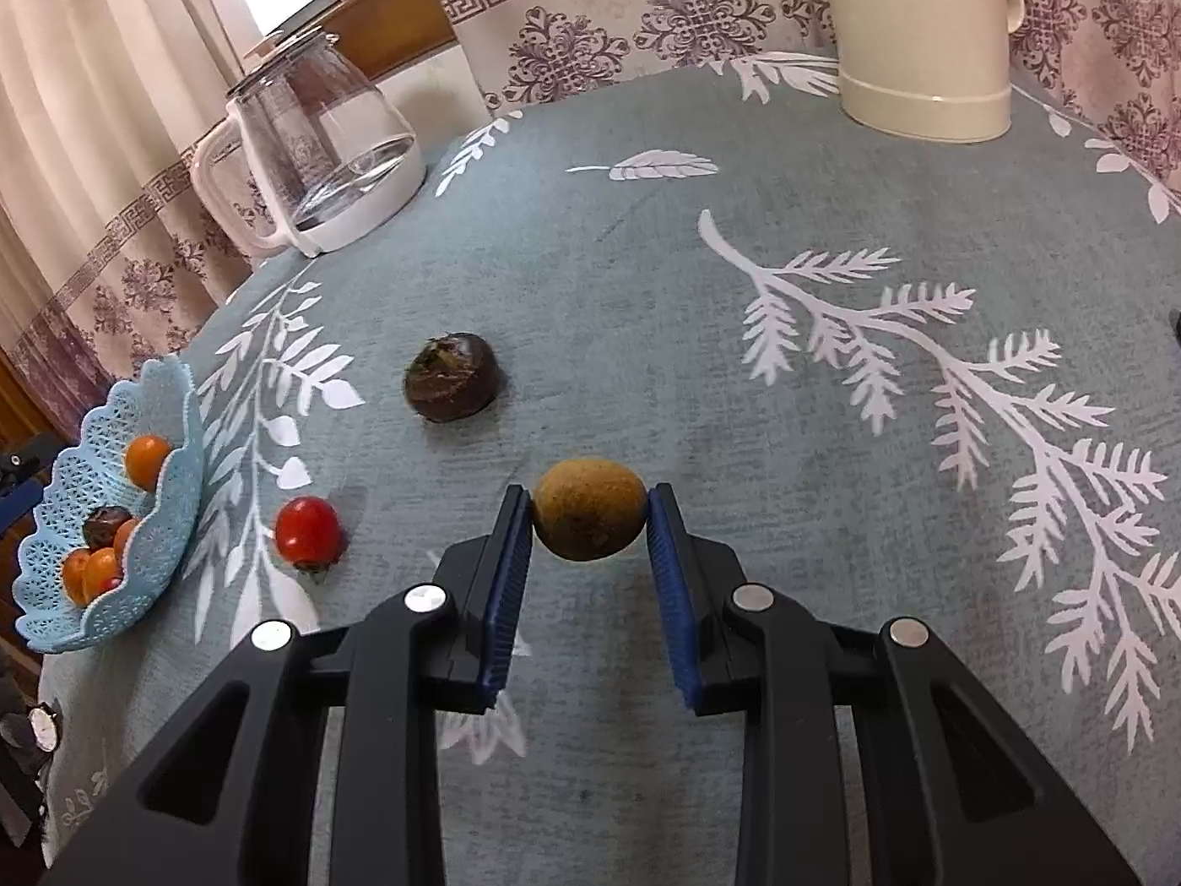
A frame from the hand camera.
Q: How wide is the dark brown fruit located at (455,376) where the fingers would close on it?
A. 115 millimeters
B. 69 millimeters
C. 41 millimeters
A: C
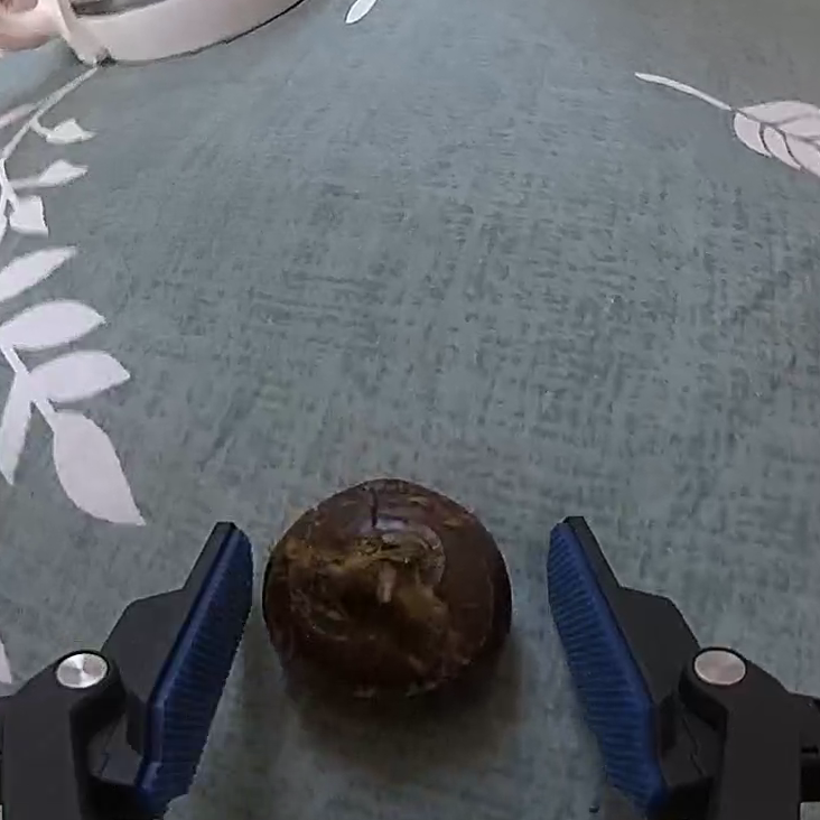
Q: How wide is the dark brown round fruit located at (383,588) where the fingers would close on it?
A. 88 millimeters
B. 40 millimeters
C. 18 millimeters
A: B
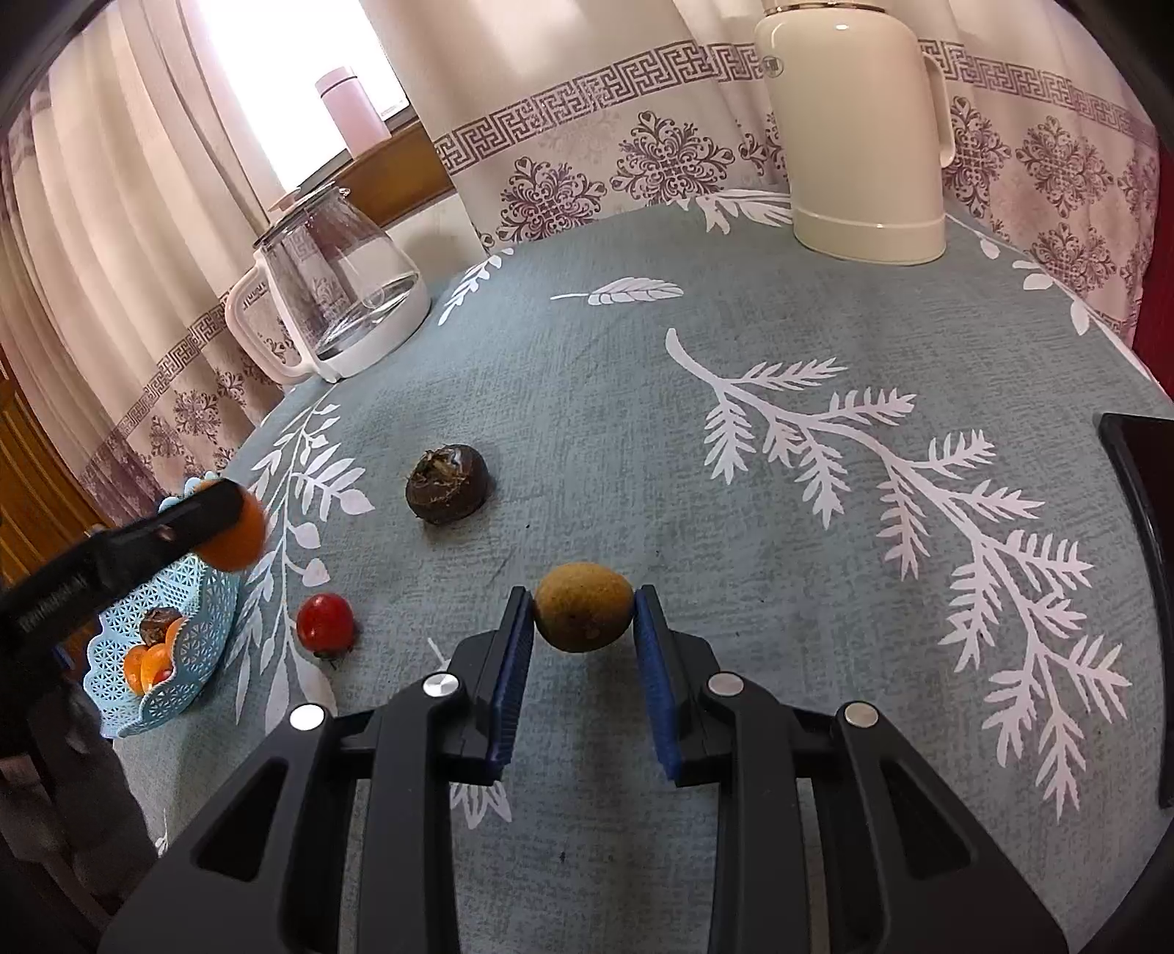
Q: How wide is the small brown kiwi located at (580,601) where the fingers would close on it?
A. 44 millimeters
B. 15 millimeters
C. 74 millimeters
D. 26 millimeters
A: D
